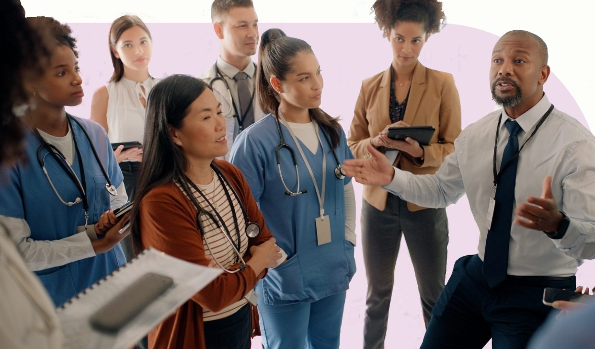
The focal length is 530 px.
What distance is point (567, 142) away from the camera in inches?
75.9

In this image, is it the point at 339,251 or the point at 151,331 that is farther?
the point at 339,251

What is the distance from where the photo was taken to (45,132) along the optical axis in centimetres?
199

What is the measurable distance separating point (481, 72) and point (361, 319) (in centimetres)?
229

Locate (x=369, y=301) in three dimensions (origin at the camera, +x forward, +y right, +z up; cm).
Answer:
(299, 41, -72)

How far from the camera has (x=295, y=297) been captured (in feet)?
7.41

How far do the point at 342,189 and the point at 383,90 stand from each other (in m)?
0.82

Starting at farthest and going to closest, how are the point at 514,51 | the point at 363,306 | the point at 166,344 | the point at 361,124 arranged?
the point at 363,306 > the point at 361,124 > the point at 514,51 > the point at 166,344

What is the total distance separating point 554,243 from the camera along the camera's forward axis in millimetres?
1928

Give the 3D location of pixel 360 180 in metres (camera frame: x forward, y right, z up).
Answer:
(2.38, 0.29, -0.03)

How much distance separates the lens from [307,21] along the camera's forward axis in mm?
4210

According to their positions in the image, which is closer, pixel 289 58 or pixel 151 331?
pixel 151 331

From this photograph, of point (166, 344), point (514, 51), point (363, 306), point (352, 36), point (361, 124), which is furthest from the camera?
point (352, 36)

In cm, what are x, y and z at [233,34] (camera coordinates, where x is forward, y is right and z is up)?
(317, -39, 84)

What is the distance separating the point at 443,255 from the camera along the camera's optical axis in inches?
113

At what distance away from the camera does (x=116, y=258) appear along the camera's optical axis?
2.14 metres

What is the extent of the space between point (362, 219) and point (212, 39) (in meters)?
2.09

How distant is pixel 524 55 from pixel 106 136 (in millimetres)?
1741

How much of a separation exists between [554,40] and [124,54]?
312 centimetres

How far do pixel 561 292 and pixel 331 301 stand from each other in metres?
1.00

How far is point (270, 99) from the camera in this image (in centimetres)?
249

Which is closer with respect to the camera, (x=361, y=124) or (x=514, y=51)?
(x=514, y=51)

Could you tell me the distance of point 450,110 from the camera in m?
2.89
